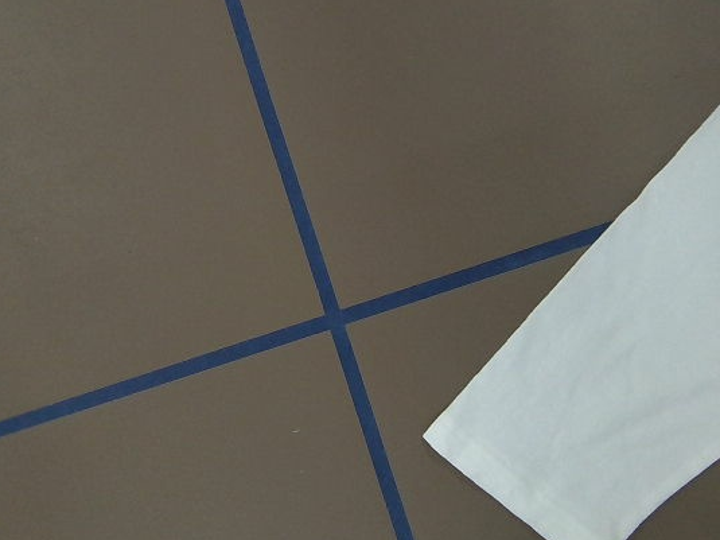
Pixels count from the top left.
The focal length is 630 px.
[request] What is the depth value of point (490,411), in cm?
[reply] 39.2 centimetres
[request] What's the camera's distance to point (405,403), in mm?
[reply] 396 millimetres
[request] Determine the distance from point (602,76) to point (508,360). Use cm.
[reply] 19.2 centimetres
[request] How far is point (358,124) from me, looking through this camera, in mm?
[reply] 407 millimetres
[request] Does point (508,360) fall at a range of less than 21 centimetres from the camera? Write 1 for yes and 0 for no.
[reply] 0
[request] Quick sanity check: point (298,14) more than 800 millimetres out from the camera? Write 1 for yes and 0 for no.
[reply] 0
